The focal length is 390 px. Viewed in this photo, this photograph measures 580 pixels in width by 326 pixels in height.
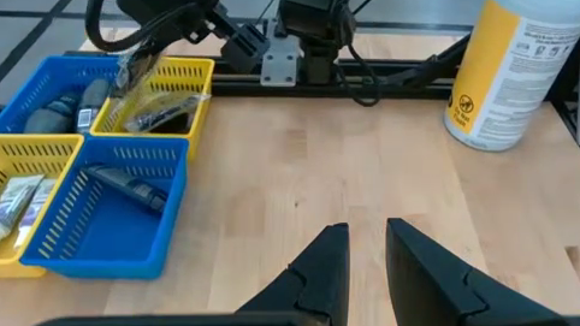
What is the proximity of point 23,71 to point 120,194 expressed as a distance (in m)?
1.952

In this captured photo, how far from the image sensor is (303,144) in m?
0.508

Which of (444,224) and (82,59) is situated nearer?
(444,224)

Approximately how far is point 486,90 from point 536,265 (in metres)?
0.202

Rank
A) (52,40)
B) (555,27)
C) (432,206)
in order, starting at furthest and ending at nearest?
(52,40) → (432,206) → (555,27)

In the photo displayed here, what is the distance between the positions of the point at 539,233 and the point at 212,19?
0.410 meters

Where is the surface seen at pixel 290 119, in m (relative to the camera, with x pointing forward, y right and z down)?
(0.541, 0.002, -0.060)

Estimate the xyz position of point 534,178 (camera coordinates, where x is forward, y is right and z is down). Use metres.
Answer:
(0.460, 0.308, 0.020)

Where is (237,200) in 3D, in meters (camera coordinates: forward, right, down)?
(0.452, -0.058, 0.042)

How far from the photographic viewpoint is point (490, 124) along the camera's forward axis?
18.15 inches

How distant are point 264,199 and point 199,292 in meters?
0.123

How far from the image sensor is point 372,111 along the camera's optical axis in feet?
1.802

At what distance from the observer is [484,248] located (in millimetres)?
399

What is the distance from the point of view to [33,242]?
1.175 ft

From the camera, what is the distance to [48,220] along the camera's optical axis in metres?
0.379

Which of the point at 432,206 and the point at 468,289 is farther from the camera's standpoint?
the point at 432,206

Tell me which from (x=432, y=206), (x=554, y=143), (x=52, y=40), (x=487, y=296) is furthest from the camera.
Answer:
(x=52, y=40)

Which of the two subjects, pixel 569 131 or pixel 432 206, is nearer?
pixel 432 206

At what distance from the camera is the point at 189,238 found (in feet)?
1.381

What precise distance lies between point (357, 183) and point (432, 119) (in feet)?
0.537

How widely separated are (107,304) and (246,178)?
18.9 cm

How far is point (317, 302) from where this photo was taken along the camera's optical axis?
62 millimetres

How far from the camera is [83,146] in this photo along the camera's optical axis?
1.422 feet
